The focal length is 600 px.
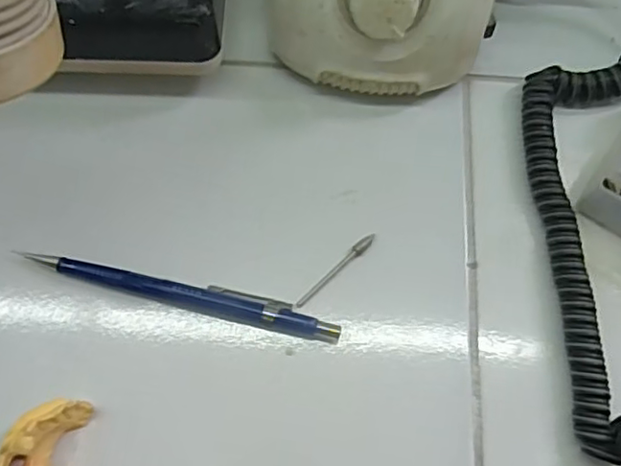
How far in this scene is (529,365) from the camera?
0.25 metres

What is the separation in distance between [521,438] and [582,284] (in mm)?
68

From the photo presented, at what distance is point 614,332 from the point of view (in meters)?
0.27

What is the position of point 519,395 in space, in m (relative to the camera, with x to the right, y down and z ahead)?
(0.085, 0.066, 0.242)

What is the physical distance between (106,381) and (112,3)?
0.497 ft

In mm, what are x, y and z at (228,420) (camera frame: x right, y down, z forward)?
(-33, 75, 239)

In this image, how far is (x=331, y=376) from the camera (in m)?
0.24

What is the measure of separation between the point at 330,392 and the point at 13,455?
0.393 feet

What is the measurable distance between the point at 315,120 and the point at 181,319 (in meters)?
0.11

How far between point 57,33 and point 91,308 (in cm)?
12.2

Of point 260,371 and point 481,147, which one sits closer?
point 260,371

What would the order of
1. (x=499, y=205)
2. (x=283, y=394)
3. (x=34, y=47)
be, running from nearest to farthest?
(x=34, y=47)
(x=283, y=394)
(x=499, y=205)

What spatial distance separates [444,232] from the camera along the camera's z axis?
0.881ft

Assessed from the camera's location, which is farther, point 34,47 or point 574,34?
point 574,34

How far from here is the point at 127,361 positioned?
244 mm

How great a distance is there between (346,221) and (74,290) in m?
0.12

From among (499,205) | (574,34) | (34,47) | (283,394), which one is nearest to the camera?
(34,47)

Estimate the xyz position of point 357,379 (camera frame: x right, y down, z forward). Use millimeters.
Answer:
(19, 60, 246)

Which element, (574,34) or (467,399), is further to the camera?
(574,34)

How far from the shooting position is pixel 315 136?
0.28m

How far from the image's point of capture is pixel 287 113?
28.1cm

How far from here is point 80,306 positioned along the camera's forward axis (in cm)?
25.2

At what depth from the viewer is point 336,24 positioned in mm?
254
